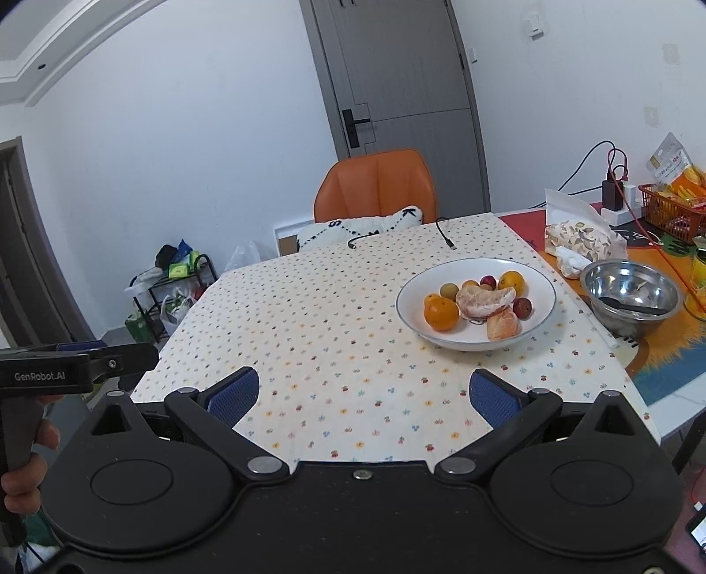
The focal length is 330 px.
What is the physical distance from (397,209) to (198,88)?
1541 mm

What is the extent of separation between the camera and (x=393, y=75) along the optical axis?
162.1 centimetres

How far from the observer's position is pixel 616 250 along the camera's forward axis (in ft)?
1.35

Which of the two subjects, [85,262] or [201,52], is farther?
[85,262]

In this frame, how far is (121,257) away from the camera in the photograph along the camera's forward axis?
2.03m

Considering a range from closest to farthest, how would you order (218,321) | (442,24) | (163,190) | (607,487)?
(607,487)
(218,321)
(442,24)
(163,190)

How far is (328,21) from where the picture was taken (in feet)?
4.72

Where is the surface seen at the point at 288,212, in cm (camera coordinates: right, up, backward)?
(-46.3, 49.3, -199.1)

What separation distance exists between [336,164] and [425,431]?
3.825 feet

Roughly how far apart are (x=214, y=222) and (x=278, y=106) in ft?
2.81

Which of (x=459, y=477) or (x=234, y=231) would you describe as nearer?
(x=459, y=477)

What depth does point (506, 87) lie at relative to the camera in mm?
1261

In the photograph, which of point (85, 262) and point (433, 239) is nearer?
point (433, 239)

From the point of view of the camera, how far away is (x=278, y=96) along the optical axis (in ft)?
5.44

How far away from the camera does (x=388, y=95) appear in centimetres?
167.7

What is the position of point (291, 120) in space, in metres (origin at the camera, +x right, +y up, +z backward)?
(-0.419, 1.008, -1.734)

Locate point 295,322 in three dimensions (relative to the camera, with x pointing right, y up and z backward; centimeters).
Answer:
(-10.7, -5.0, -52.1)

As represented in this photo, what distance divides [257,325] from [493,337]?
376mm

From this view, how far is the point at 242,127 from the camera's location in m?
1.73

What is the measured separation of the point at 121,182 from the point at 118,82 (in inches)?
29.59

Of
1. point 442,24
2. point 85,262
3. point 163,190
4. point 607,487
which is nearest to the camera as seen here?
point 607,487

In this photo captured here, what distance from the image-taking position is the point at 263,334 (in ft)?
1.66

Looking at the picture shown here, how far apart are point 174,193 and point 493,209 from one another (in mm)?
2078
